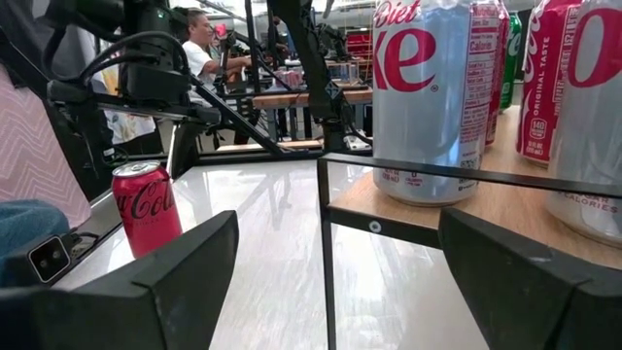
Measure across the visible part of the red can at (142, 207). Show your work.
Physical size ~ 6.5 cm
Edges: (121, 214), (173, 197)
Apparent size = sqrt((173 - 121)**2 + (214 - 197)**2) = 55 px
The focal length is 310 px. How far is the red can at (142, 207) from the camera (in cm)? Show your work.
Distance from the camera = focal length * physical size / apparent size = 310 * 6.5 / 55 = 36.6 cm
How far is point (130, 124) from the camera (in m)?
3.685
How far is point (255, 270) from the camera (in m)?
0.400
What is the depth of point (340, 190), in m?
0.234
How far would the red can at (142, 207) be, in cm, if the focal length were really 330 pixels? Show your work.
Distance from the camera = focal length * physical size / apparent size = 330 * 6.5 / 55 = 39.0 cm
